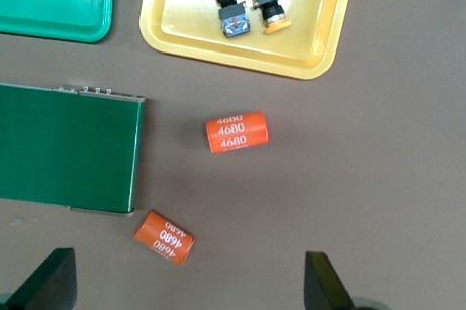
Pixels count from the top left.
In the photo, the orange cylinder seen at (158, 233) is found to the left of the gripper.
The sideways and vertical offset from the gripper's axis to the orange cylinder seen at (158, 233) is 7.4 cm left and 15.1 cm down.
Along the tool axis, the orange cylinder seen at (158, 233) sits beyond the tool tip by 38.3 cm.
